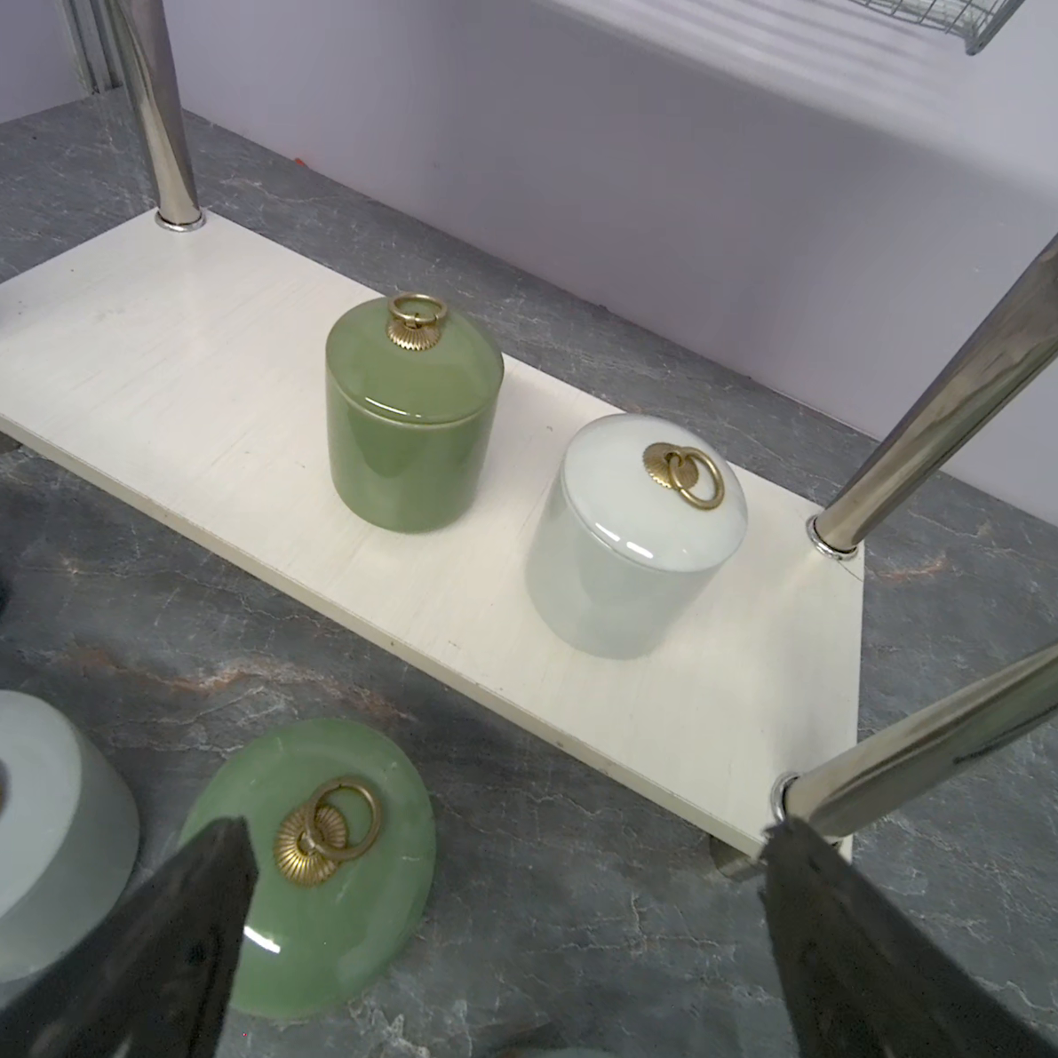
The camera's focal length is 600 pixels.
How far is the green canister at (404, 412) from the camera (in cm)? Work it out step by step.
Real size: about 6.8 cm
Edge pixels: (328, 412), (493, 412)
Size in pixels = 493 - 328 = 165 px
Distance from the camera = focal length * real size / size in pixels = 600 * 6.8 / 165 = 24.7 cm
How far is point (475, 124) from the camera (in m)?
0.516
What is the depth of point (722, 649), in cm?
29.0
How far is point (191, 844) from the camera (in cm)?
8.4
